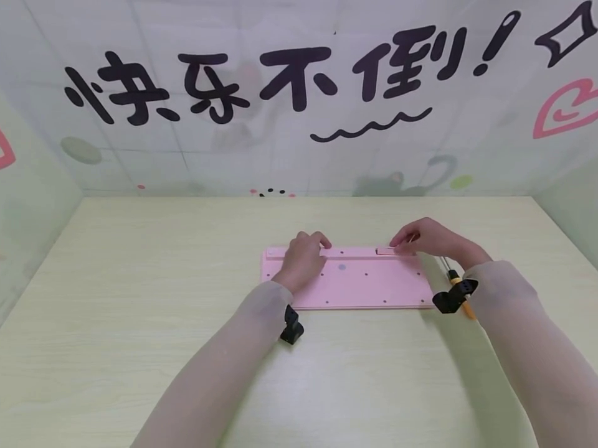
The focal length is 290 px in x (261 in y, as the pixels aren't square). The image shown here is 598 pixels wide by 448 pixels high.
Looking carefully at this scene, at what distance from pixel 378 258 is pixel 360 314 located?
0.113 metres

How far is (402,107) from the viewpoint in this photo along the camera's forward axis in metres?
0.466

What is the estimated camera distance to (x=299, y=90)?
0.419m

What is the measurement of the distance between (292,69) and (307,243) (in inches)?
10.83

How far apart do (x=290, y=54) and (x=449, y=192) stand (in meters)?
0.460

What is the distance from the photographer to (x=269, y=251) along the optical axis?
503 mm

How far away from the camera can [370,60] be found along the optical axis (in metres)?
0.386

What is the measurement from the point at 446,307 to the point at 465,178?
1.120 ft

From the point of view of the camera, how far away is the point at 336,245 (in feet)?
1.694

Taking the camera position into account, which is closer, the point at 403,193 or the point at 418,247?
the point at 418,247

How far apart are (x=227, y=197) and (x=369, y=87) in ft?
1.178

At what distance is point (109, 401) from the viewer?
35.1 centimetres

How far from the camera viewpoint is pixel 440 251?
1.395 feet

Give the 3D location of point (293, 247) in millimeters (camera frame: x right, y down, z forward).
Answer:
(-9, 42, 462)

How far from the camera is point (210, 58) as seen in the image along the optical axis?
1.221 feet

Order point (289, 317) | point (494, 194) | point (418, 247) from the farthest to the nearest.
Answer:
1. point (494, 194)
2. point (418, 247)
3. point (289, 317)

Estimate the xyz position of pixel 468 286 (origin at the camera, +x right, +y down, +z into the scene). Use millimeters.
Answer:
(216, 89, 375)

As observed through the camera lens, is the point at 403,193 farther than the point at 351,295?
Yes

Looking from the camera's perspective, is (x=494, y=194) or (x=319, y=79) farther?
(x=494, y=194)

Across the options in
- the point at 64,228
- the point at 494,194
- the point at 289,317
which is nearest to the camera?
the point at 289,317

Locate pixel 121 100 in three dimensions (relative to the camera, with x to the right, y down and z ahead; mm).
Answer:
(-259, -200, 414)

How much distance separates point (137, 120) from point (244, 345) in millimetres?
400

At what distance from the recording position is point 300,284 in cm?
39.8
